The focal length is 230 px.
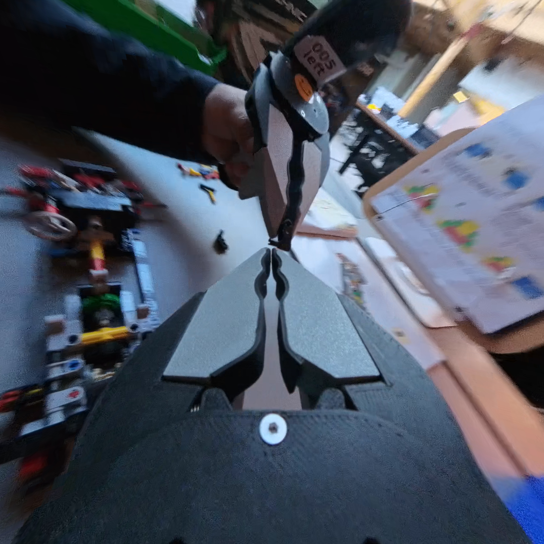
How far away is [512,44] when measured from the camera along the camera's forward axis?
4.455 metres

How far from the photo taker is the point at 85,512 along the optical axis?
39mm

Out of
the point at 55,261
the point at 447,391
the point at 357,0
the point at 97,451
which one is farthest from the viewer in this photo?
the point at 447,391

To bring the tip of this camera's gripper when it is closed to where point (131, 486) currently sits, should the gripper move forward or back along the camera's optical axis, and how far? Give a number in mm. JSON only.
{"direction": "back", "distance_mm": 111}

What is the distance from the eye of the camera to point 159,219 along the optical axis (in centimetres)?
26.5

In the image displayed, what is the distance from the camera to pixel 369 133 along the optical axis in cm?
201.8

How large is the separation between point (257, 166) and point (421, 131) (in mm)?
2995

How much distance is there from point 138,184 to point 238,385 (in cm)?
30.1

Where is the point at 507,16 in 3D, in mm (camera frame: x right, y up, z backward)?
(4390, 4760, -4258)

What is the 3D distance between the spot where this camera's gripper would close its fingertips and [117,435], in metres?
0.118

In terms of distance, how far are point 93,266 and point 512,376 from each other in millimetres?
1892

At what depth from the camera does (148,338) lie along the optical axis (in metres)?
0.075

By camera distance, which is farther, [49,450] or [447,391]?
[447,391]

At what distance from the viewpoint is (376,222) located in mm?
418

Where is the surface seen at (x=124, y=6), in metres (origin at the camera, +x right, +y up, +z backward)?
(-0.239, 0.430, -0.370)

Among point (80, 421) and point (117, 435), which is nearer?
point (117, 435)

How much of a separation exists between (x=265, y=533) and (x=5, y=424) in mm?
173

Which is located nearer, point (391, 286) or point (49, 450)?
point (49, 450)

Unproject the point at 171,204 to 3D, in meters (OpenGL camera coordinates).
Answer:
(-0.128, 0.086, -0.290)

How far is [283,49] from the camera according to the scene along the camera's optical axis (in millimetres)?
201

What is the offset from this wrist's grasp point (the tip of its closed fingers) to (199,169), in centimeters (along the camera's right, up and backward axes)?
(-11.6, 15.2, -21.4)

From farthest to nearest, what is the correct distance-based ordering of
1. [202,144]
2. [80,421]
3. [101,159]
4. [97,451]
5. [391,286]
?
[391,286] > [101,159] > [202,144] > [80,421] > [97,451]

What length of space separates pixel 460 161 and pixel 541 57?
23.605 feet

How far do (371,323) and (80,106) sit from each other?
33.8cm

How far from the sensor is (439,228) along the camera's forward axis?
0.380 metres

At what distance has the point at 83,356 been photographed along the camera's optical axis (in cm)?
14.3

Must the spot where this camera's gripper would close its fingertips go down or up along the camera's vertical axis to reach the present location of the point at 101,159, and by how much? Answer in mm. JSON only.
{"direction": "up", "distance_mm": 123}
